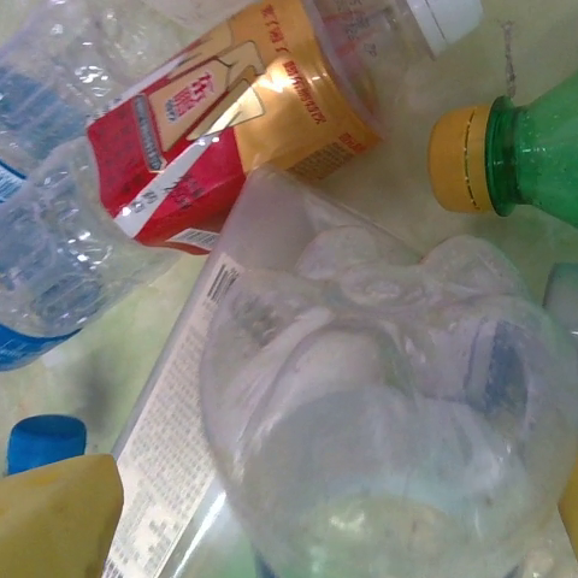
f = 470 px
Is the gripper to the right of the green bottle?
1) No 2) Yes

1) No

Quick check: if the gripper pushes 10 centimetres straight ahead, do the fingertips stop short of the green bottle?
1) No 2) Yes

1) No

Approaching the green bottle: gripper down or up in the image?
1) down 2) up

2) up

